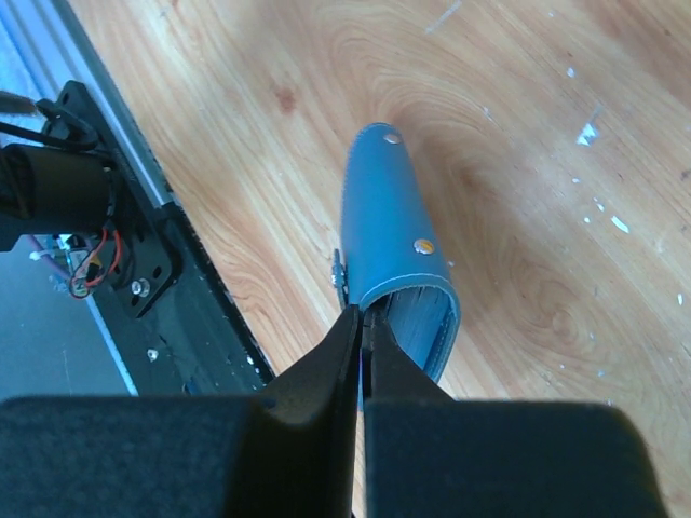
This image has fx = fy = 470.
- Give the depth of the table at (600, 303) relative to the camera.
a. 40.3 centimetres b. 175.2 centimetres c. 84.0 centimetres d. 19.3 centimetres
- d
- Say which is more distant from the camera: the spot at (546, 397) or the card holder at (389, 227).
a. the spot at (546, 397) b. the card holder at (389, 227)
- a
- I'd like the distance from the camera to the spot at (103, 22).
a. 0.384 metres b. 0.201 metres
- a
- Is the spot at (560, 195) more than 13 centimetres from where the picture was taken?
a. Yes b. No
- a
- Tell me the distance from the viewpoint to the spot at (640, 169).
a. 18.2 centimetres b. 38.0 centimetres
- a
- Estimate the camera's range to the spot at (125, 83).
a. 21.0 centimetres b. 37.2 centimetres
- b
